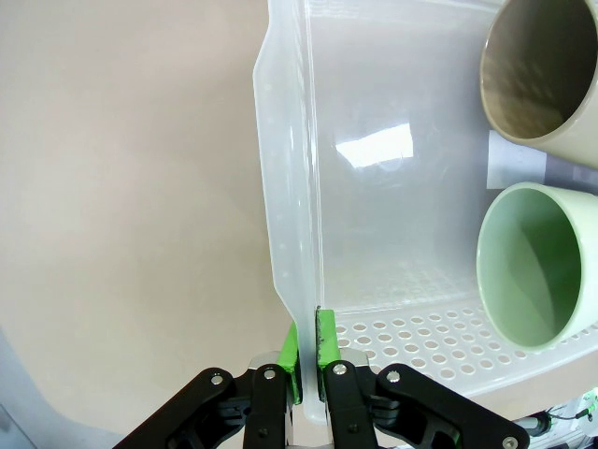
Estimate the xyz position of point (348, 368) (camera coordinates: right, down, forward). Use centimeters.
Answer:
(1.6, 4.5, 10.2)

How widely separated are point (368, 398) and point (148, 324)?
23.0cm

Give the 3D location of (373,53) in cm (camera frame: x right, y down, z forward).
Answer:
(4.3, -10.2, 17.6)

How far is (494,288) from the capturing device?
0.17 m

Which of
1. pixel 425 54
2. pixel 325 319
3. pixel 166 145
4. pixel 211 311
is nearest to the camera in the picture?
pixel 325 319

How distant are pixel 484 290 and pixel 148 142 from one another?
0.23 m

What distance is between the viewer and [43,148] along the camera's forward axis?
0.21 meters

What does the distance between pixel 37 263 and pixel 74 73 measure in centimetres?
18.2

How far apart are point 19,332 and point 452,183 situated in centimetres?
47.9

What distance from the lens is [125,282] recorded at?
25.0 centimetres

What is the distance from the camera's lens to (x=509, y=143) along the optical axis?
18.7 centimetres

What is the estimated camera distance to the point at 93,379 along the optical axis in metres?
0.30

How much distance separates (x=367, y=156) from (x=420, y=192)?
0.136 feet

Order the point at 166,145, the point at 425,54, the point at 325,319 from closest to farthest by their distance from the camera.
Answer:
the point at 325,319 < the point at 425,54 < the point at 166,145

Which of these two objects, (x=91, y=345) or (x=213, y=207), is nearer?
(x=213, y=207)

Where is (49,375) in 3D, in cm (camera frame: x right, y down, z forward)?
(-31.9, 18.7, 32.0)

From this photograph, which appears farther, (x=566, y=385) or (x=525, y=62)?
(x=566, y=385)

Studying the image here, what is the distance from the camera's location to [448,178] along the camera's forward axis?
7.83 inches

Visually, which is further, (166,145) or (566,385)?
(566,385)

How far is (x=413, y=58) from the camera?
0.17 m

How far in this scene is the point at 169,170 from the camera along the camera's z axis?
0.21 metres

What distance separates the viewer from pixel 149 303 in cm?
25.5

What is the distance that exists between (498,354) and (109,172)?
27.9 cm
